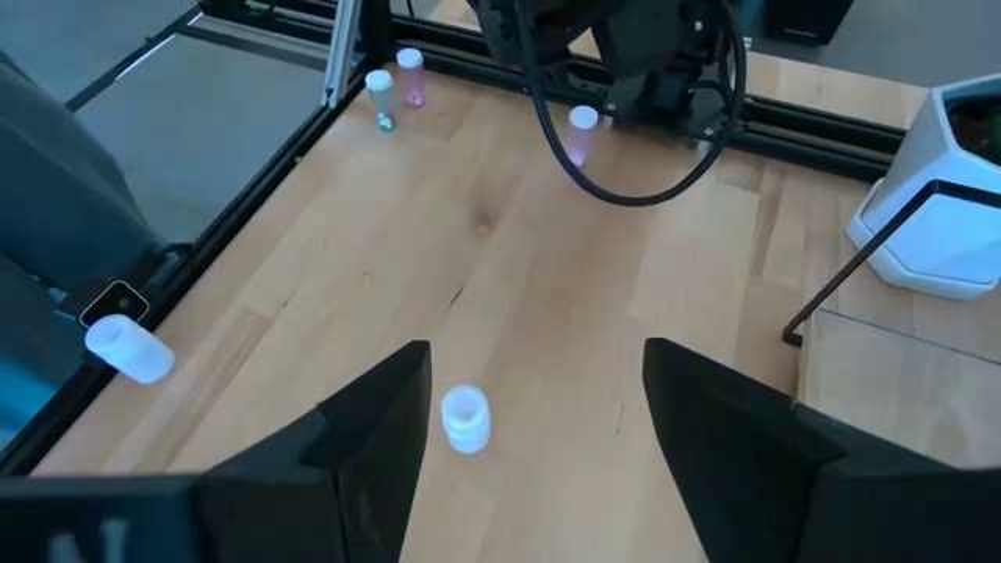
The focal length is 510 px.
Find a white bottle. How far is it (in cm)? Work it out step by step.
Pixel: (119, 341)
Opposite edges: (93, 324), (166, 373)
Size in pixels = √((166 − 93)² + (373 − 324)²) = 88 px
Real size ≈ 6.5 cm
Distance = focal length × real size ÷ size in pixels = 510 × 6.5 ÷ 88 = 37.7 cm
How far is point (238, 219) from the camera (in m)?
0.507
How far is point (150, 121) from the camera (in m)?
1.883
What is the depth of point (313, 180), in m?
0.540
